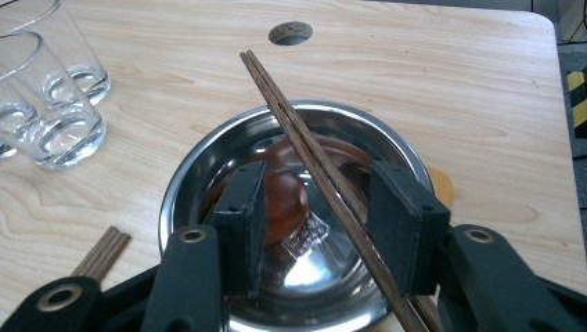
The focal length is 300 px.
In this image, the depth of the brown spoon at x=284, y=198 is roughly 184mm.
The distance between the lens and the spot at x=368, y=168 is 179mm.
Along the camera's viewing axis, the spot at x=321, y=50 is 306mm out.
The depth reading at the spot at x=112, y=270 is 191mm.
